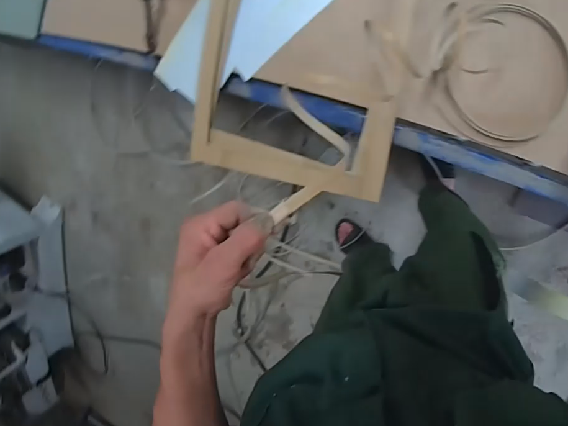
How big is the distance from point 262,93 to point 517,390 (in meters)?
0.699

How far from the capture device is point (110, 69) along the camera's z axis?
1477 mm

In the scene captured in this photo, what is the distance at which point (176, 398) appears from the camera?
35.7 cm

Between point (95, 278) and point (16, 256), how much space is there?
1.733 ft

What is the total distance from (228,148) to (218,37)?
0.772 ft

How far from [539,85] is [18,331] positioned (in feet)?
8.176

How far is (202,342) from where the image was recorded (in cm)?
36.4

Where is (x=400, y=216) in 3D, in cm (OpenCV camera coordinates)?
(42.0, 1.5, 134.2)

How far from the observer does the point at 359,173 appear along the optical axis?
717mm

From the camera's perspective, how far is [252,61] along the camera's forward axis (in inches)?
28.90

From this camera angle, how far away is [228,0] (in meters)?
0.701

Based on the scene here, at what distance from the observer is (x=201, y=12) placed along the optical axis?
2.377ft

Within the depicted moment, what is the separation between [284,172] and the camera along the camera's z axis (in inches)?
30.00

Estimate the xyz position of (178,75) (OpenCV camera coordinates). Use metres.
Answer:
(-0.242, -0.297, 0.788)

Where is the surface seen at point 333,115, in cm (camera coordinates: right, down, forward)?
(9.6, -19.0, 72.6)

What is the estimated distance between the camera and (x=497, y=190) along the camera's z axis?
3.856ft
